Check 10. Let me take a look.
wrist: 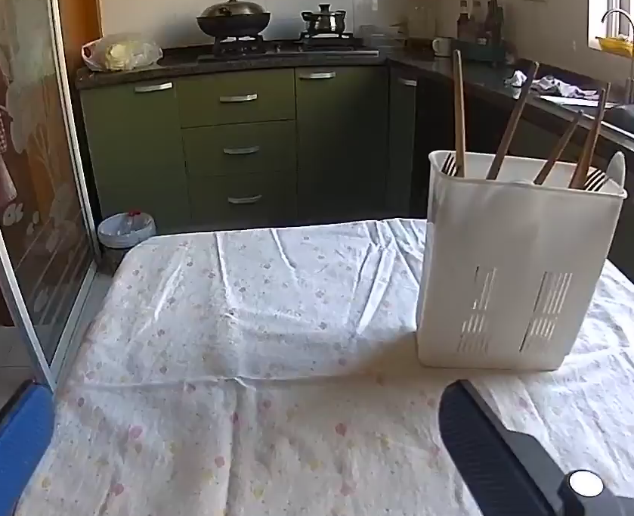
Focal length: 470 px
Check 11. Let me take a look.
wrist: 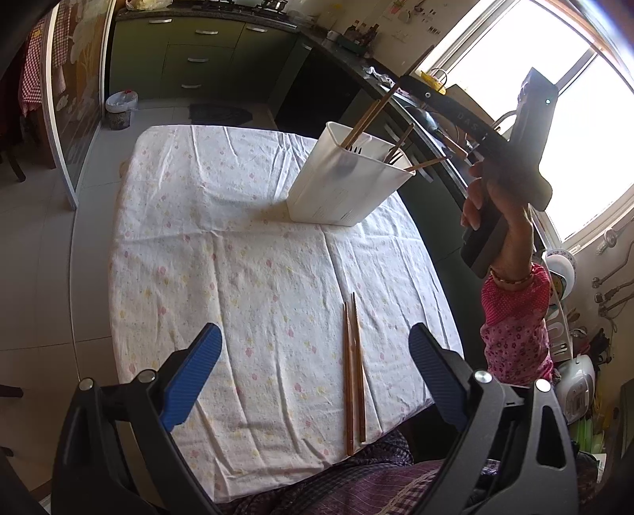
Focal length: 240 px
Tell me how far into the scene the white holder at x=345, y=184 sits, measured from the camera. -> roughly 31 centimetres
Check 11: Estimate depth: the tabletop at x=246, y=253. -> roughly 32 centimetres
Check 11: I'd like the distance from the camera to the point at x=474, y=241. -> roughly 22 centimetres
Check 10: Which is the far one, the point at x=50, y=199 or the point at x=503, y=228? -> the point at x=50, y=199
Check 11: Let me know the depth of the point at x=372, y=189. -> roughly 34 centimetres
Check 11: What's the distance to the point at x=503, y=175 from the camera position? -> roughly 14 centimetres
